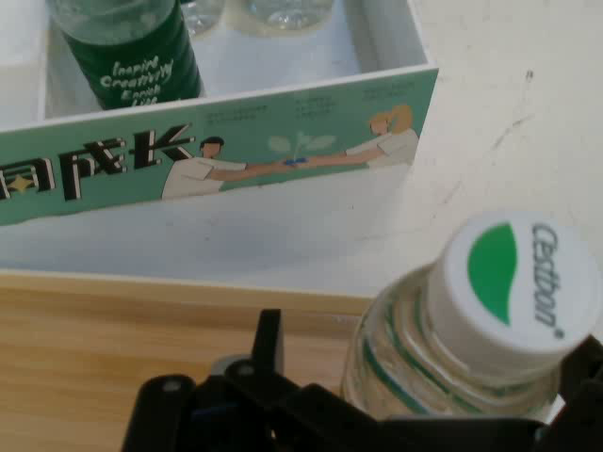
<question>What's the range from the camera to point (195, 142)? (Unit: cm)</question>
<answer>Its depth is about 30.0 cm.</answer>
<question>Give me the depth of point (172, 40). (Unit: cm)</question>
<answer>Estimated at 28.5 cm.</answer>
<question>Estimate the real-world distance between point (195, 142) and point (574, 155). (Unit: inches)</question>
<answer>They're about 8.9 in apart.</answer>
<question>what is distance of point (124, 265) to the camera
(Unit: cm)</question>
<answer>I'd estimate 32.5 cm.</answer>
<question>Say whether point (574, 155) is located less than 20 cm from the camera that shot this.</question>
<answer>No</answer>
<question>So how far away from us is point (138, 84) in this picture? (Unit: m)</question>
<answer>Point (138, 84) sits about 0.289 m away.</answer>
